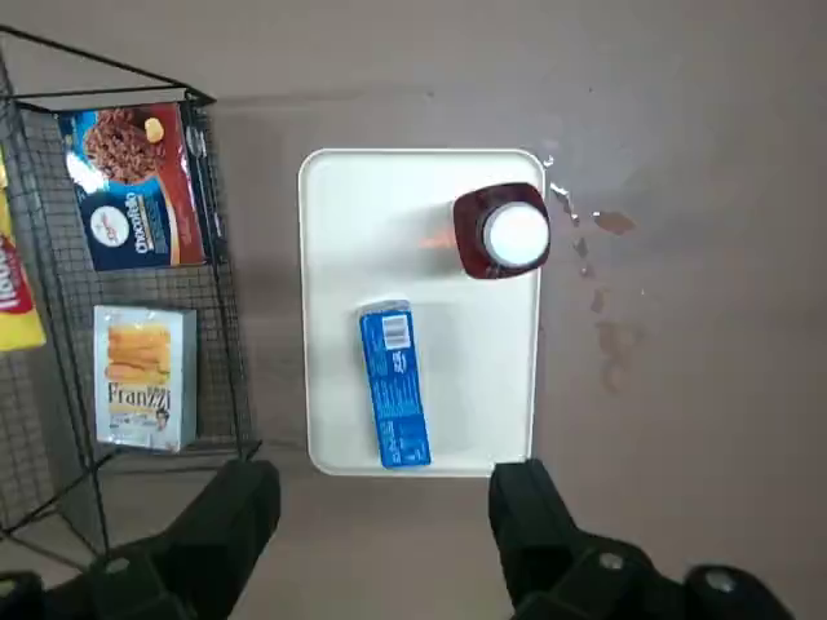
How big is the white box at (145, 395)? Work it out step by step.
Physical span ~ 15.8 cm
Edges: (145, 308), (145, 447)
Span in the image = 447 - 308 = 139 px
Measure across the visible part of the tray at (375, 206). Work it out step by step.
Physical span ~ 38.1 cm
Edges: (419, 476), (421, 150)
Span in the image = sqrt((421 - 419)**2 + (476 - 150)**2) = 326 px
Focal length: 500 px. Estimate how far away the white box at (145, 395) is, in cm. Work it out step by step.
Depth = focal length * physical span / span in the image = 500 * 15.8 / 139 = 56.8 cm
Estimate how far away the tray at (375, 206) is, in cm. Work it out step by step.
Depth = focal length * physical span / span in the image = 500 * 38.1 / 326 = 58.4 cm
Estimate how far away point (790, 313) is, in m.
0.570
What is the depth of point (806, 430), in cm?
59.7
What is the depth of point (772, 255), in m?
0.557
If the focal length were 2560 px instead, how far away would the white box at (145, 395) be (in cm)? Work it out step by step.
Depth = focal length * physical span / span in the image = 2560 * 15.8 / 139 = 291.0 cm
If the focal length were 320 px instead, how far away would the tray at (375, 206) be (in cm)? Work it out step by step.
Depth = focal length * physical span / span in the image = 320 * 38.1 / 326 = 37.4 cm
